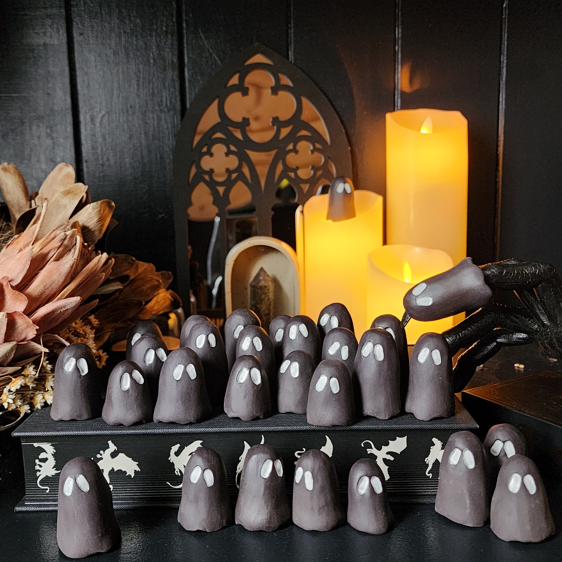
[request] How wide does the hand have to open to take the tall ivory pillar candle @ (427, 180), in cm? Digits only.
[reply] 6.6
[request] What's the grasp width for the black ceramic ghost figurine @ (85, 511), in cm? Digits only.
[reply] 3.1
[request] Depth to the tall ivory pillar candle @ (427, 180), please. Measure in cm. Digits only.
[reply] 76.4
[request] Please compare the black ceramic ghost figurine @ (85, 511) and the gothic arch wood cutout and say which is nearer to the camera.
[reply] black ceramic ghost figurine
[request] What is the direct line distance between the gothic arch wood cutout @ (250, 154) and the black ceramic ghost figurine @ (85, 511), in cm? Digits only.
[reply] 38.4
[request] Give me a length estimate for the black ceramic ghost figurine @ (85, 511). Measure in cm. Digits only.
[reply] 5.5
